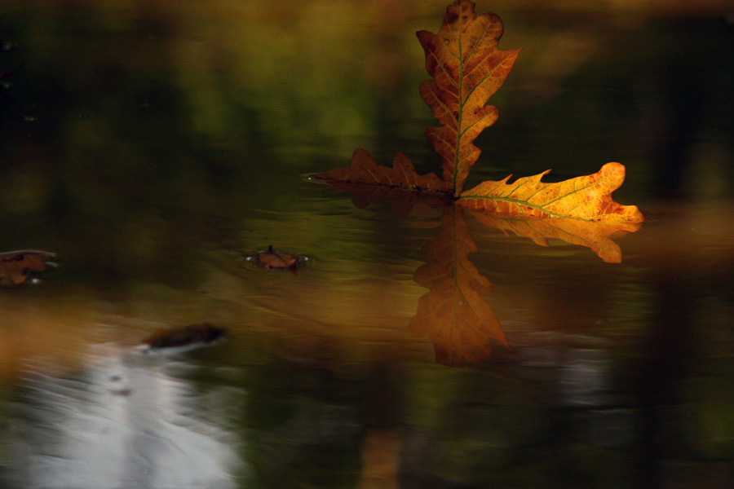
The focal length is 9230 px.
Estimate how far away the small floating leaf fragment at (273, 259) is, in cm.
469.4
